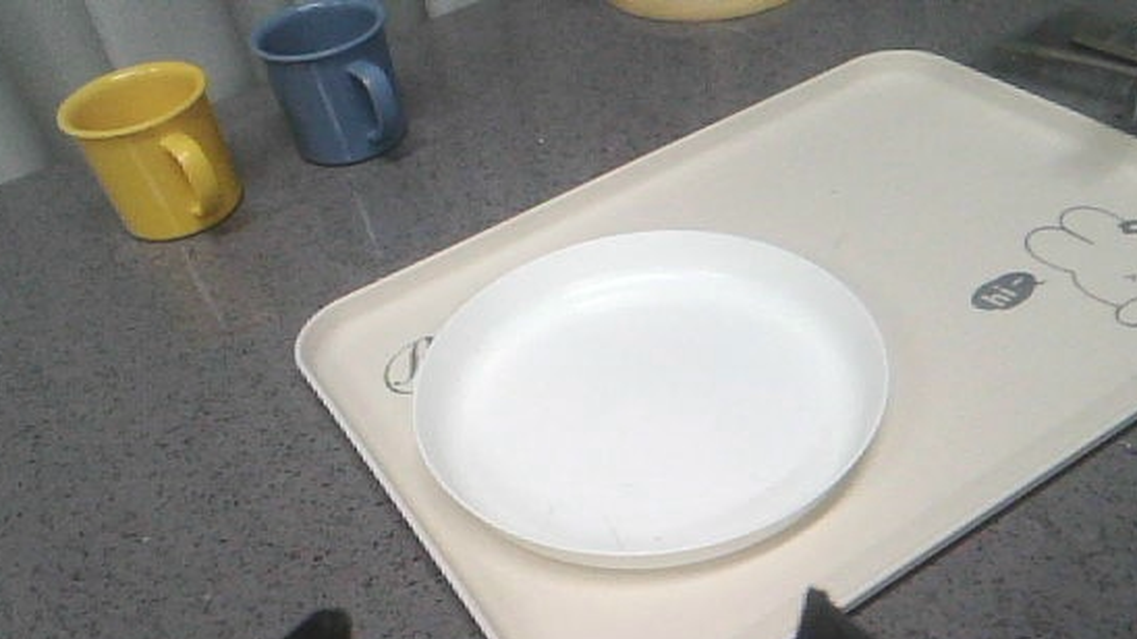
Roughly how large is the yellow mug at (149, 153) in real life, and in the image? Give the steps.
True size: about 9.3 cm
Opposite edges: (121, 68), (177, 238)
Apparent size = sqrt((177 - 121)^2 + (238 - 68)^2) = 179 px
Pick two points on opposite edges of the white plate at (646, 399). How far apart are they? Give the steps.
True size: about 17.9 cm
Opposite edges: (413, 400), (884, 400)
Apparent size = 884 - 413 = 471 px
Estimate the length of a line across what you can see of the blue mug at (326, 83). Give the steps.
True size: about 6.7 cm
Opposite edges: (276, 93), (394, 70)
Apparent size = sqrt((394 - 276)^2 + (93 - 70)^2) = 120 px
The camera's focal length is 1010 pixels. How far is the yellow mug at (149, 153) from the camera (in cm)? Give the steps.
Depth = focal length * true size / apparent size = 1010 * 9.3 / 179 = 52.5 cm
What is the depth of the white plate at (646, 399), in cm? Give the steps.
Depth = focal length * true size / apparent size = 1010 * 17.9 / 471 = 38.4 cm
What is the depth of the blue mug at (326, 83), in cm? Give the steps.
Depth = focal length * true size / apparent size = 1010 * 6.7 / 120 = 56.4 cm
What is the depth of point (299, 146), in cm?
58.5
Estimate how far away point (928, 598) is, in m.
0.330
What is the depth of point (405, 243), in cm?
51.8
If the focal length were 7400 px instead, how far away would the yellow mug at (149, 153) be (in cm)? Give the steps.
Depth = focal length * true size / apparent size = 7400 * 9.3 / 179 = 384.5 cm
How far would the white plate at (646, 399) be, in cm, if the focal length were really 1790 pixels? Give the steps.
Depth = focal length * true size / apparent size = 1790 * 17.9 / 471 = 68.0 cm
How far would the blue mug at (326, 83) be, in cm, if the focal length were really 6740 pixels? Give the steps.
Depth = focal length * true size / apparent size = 6740 * 6.7 / 120 = 376.3 cm
